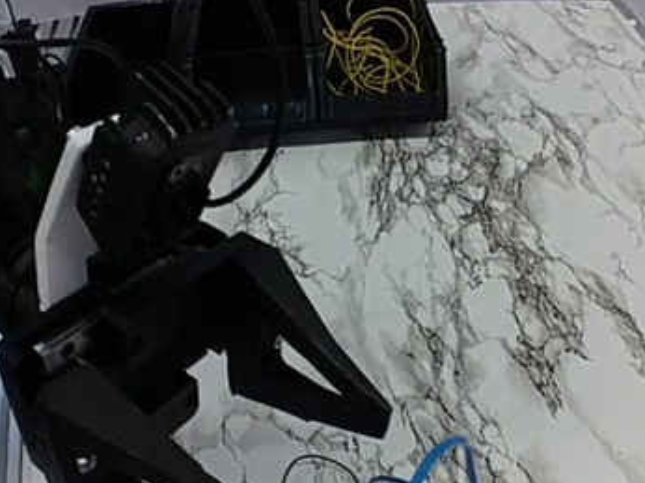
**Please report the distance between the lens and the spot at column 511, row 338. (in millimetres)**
The depth is 467 mm.

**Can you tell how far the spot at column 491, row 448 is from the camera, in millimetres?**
411 mm, roughly.

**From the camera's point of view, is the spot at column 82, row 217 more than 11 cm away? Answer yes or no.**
yes

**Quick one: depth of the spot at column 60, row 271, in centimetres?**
Roughly 20 cm.

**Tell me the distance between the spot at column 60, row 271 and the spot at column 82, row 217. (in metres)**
0.03 m

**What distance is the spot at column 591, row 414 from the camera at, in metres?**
Estimated at 0.42 m.

